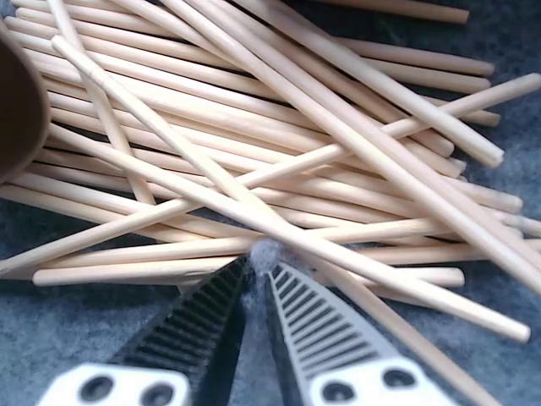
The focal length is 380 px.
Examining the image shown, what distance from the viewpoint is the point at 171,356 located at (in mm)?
79

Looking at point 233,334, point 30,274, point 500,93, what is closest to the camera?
point 233,334

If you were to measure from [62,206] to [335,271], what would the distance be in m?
0.097

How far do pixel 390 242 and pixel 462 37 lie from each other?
78mm

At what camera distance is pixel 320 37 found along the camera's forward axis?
12.8cm

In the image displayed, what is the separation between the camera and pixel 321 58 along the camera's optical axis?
0.133 m

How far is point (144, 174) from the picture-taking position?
4.98 inches

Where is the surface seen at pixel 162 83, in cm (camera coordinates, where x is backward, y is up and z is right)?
(-14.4, 4.5, -4.0)

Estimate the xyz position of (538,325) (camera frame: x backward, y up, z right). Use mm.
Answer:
(-123, -39, 87)

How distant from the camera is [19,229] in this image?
154 millimetres

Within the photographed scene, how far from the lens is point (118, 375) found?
0.228 feet

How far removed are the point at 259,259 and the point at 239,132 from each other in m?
0.047

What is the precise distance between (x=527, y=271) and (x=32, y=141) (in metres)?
0.158

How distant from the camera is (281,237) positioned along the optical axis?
4.39 inches

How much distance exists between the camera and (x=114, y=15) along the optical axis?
5.92 inches

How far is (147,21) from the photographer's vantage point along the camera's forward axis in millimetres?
149

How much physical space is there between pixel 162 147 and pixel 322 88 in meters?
0.061

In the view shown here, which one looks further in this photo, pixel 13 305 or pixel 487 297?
pixel 13 305

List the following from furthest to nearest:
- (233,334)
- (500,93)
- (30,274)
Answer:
(30,274)
(500,93)
(233,334)

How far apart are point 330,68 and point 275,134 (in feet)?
0.097

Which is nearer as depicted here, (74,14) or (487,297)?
(487,297)

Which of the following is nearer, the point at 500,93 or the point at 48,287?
the point at 500,93

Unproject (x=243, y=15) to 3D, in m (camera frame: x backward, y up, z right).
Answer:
(-0.139, 0.068, -0.010)
